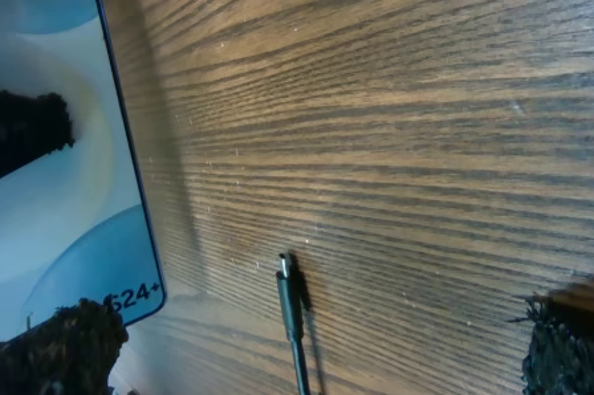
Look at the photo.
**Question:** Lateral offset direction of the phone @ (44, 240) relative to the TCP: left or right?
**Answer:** left

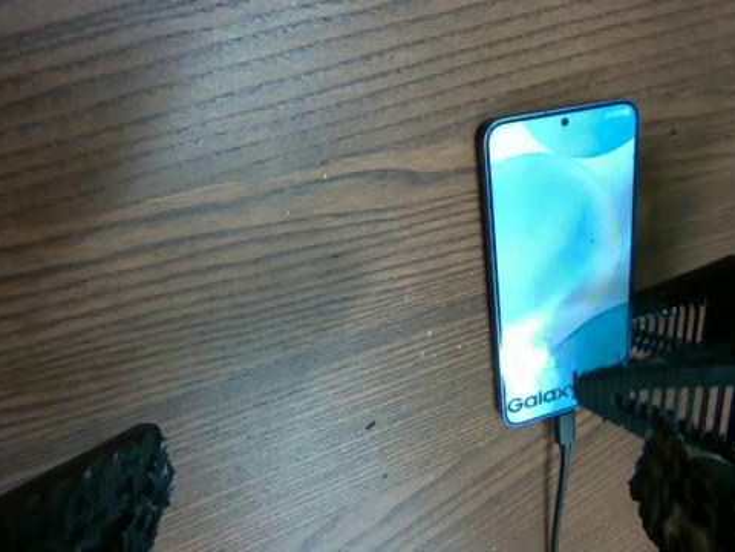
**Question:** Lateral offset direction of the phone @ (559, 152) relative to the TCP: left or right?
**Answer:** right

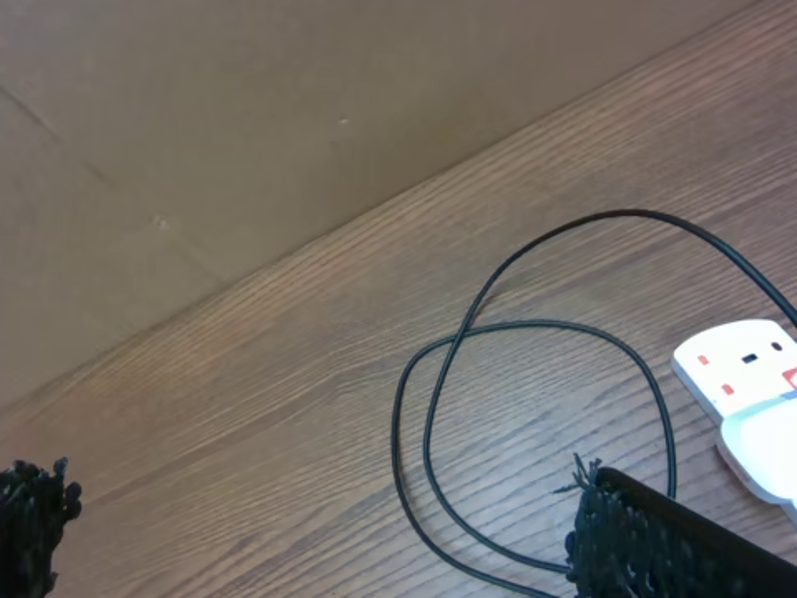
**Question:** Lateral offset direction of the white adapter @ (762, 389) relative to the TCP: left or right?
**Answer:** right

